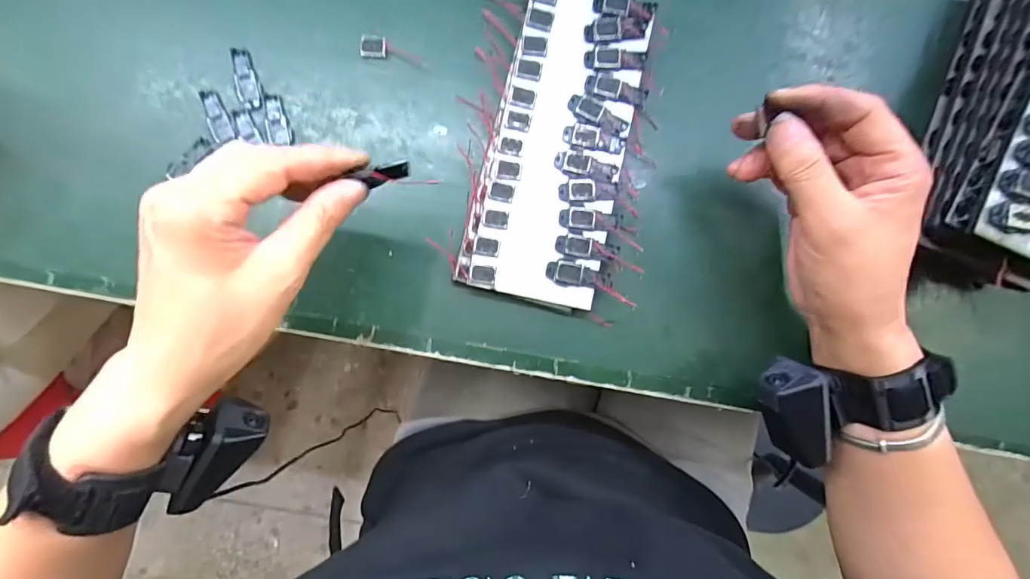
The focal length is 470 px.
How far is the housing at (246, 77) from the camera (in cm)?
31.2
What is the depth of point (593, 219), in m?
0.298
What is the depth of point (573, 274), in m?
0.298
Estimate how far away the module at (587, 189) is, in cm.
30.1
